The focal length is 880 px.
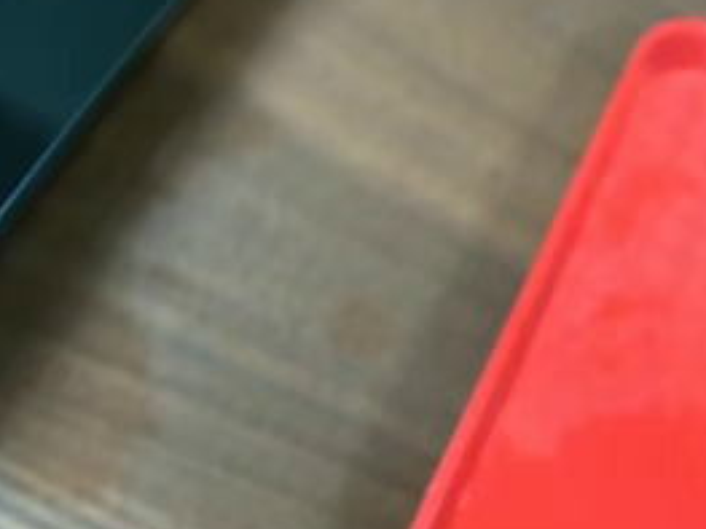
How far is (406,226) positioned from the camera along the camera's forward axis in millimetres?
271

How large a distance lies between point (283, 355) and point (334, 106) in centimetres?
8.6

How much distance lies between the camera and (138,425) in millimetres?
222

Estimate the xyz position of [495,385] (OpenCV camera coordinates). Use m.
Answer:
(0.040, 0.034, 0.238)

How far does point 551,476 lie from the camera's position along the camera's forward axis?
0.247m

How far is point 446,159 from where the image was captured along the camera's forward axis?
28.7 cm

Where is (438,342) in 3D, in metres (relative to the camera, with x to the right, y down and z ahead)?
(0.026, 0.023, 0.257)

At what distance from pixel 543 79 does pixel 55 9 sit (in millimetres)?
162

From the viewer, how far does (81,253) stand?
9.32 inches

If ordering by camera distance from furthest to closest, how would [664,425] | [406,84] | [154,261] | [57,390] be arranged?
[406,84] > [664,425] > [154,261] > [57,390]

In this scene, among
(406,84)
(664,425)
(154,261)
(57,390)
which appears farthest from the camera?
(406,84)

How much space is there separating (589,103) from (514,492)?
153mm

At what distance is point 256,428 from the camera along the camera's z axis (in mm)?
231

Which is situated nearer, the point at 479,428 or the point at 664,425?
the point at 479,428

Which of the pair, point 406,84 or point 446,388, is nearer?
point 446,388

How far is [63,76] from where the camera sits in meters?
0.251

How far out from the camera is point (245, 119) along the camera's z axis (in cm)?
26.9

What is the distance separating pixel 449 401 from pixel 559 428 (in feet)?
0.116

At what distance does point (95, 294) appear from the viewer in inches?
9.18

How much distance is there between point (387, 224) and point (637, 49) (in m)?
0.123

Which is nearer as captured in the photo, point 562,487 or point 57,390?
point 57,390

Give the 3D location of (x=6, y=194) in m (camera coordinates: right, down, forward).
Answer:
(-0.086, -0.017, 0.233)

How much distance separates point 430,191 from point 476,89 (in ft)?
0.158
